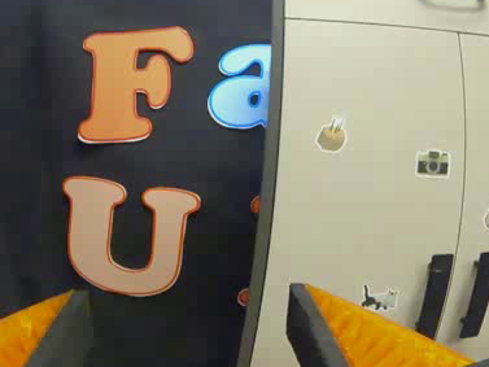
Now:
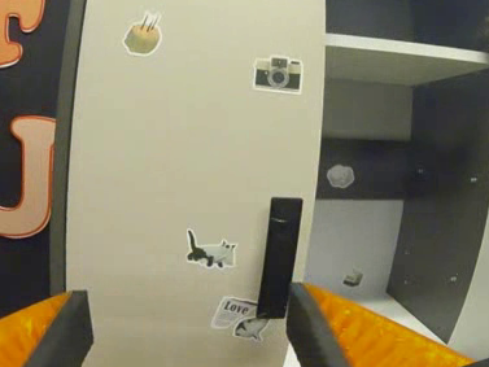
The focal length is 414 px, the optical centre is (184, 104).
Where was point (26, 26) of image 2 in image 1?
[154, 103]
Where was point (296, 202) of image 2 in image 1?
[449, 257]
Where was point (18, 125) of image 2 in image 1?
[150, 195]
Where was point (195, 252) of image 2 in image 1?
[367, 300]
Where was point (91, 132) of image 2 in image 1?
[291, 215]
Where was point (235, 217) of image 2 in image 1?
[400, 270]
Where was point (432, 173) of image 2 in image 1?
out of view
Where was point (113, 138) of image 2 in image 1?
[311, 218]
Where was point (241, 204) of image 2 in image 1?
[406, 260]
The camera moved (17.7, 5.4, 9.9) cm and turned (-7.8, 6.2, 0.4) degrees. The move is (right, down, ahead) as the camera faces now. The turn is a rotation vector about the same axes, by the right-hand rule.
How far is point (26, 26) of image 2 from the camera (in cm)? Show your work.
Match in image 1: (154, 103)
Lens distortion: too large to triangulate
Estimated depth ≈ 86.5 cm
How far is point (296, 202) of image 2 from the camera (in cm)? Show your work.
Match in image 1: (449, 257)
Lens distortion: too large to triangulate
Estimated depth ≈ 36.1 cm
